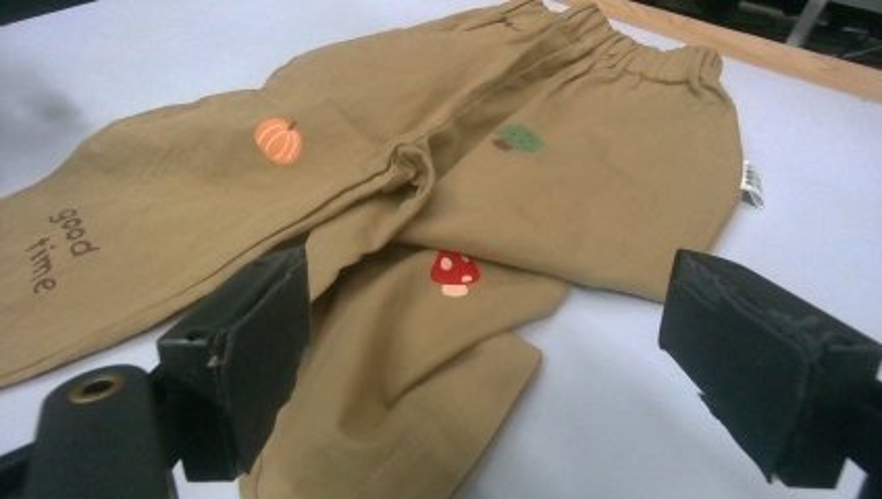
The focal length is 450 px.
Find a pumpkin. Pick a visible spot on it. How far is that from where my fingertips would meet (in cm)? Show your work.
Where the fingertips would meet: at (476, 275), depth ~ 11.2 cm
Pumpkin: at (277, 142), depth ~ 26.6 cm
Forward = object depth - fingertip depth = 26.6 - 11.2 = 15.4 cm
Right of the fingertips ~ -10.5 cm
Down from the fingertips ~ -6.9 cm
Total distance = sqrt(forward**2 + right**2 + down**2) = sqrt(15.4**2 + (-10.5)**2 + (-6.9)**2) = 19.9 cm
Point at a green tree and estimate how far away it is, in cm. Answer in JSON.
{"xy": [516, 138], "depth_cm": 26.9}
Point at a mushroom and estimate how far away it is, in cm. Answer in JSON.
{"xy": [454, 273], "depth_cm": 21.2}
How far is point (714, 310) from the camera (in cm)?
7.8
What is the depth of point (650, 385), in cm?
17.4
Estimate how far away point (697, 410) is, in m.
0.167
